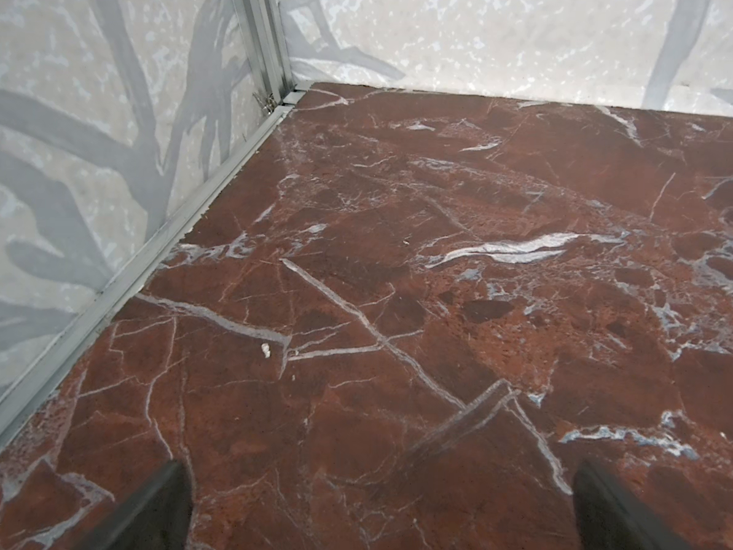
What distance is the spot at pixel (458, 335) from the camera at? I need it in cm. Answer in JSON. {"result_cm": 22.0}
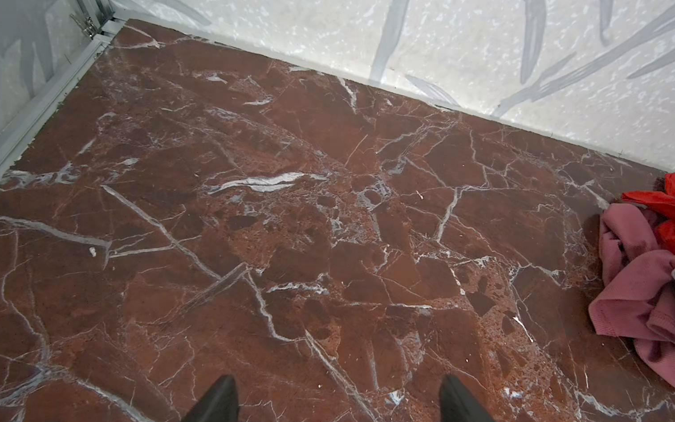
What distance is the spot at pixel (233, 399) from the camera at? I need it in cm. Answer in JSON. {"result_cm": 9.0}
